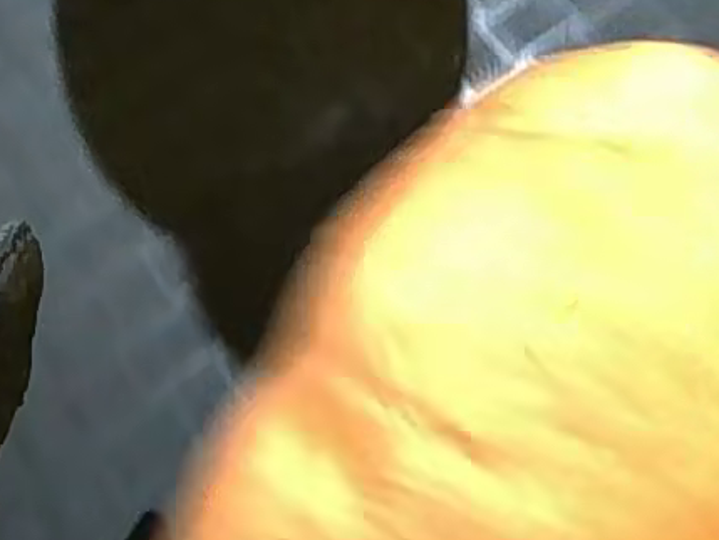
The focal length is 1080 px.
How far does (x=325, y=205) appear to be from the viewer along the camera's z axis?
0.170 m

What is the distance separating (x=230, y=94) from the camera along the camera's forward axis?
181 millimetres

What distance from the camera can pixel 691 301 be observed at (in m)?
0.087

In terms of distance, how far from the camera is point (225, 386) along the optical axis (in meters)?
0.161

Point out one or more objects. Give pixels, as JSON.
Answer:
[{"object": "tan potato", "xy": [547, 451]}]

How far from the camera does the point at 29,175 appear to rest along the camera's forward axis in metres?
0.182

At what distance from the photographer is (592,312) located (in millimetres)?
86

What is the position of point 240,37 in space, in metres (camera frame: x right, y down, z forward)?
(-0.020, -0.040, 0.185)

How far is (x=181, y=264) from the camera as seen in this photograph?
170 mm

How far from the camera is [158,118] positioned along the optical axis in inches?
7.15
